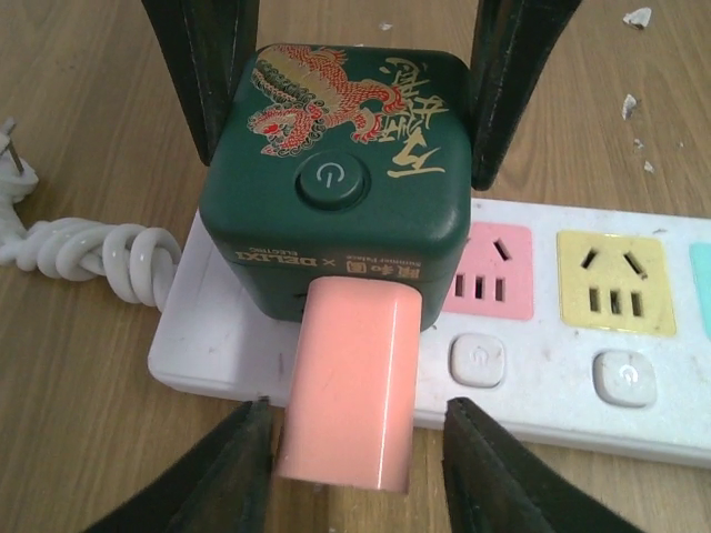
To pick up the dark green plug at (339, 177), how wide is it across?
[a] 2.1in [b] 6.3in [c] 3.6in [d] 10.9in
a
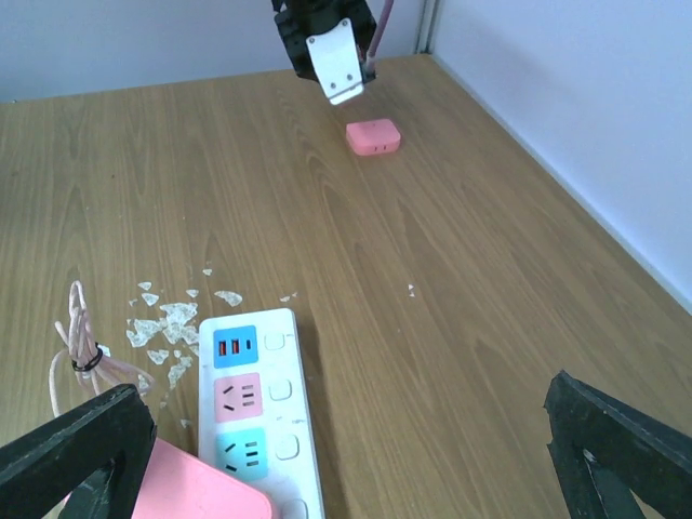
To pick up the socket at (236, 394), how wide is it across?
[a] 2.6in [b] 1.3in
b
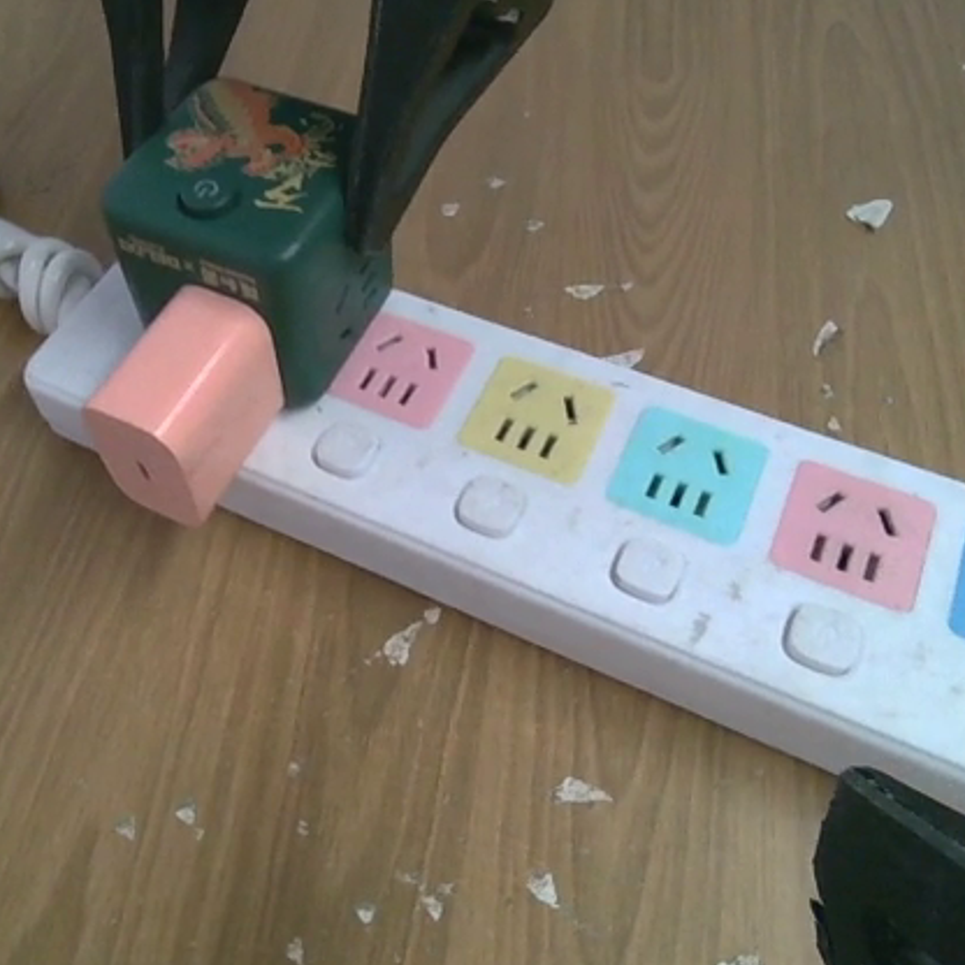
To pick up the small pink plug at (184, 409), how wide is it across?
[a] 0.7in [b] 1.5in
b
